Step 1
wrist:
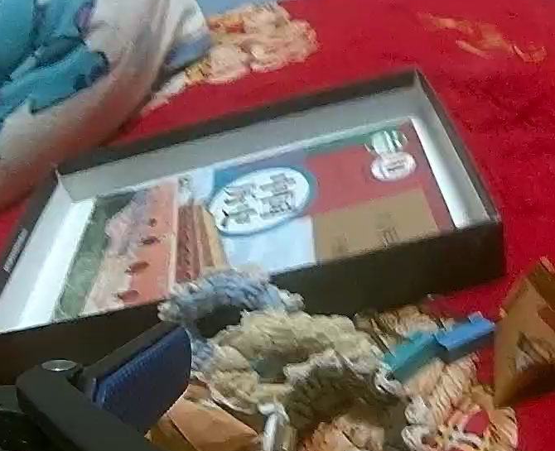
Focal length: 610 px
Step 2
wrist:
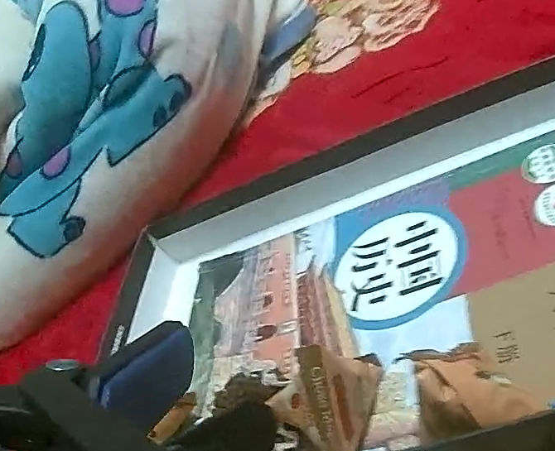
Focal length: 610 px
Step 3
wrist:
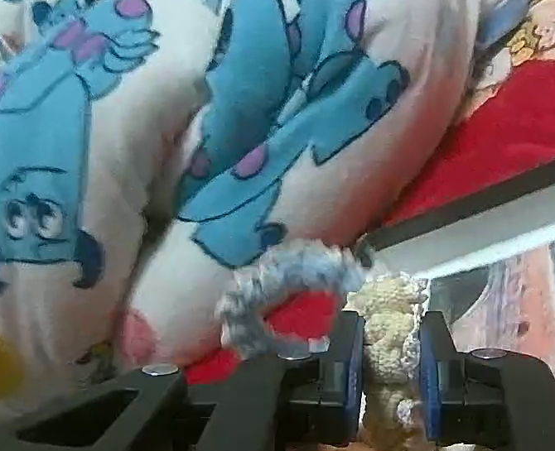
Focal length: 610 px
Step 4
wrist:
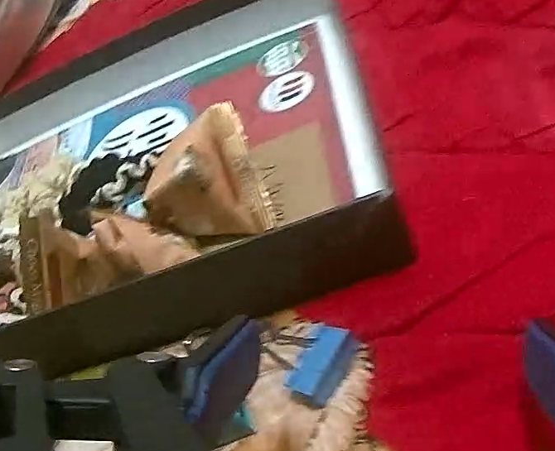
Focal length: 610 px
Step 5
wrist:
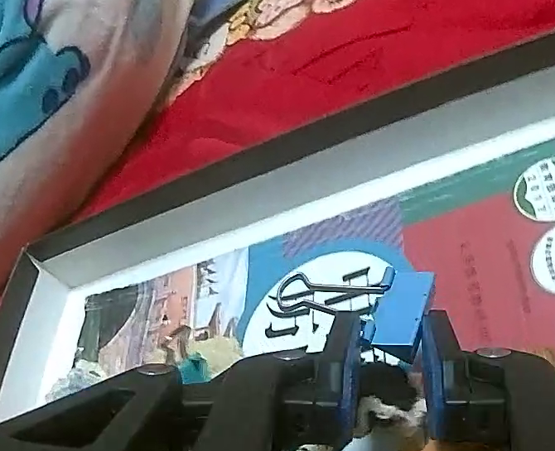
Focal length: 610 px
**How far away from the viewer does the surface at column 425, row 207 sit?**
0.241 m

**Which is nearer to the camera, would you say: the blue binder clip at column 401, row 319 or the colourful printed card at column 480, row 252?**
the blue binder clip

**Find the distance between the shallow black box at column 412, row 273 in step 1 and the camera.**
0.300 m

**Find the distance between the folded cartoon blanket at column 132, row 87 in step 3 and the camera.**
0.468 m

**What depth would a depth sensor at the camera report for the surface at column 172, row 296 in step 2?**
0.434 m

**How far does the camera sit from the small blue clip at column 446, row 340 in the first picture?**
0.270 m

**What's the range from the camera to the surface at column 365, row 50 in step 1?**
0.628 m

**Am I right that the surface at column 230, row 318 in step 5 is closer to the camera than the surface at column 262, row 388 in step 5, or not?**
no

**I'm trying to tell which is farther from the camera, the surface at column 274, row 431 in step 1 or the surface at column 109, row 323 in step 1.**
the surface at column 109, row 323 in step 1

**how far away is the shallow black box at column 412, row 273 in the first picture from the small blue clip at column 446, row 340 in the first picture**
0.043 m

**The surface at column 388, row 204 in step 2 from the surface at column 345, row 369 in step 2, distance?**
0.137 m

